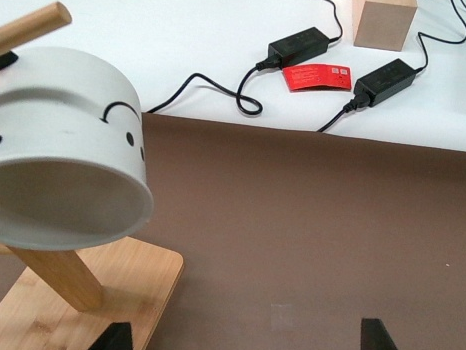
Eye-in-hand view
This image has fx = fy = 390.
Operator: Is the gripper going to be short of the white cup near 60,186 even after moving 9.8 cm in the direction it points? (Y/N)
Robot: N.
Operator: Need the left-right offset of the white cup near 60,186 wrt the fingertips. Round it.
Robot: Roughly 5 in left.
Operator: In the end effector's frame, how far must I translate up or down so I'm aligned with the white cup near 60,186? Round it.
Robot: The gripper should go 2 in up.
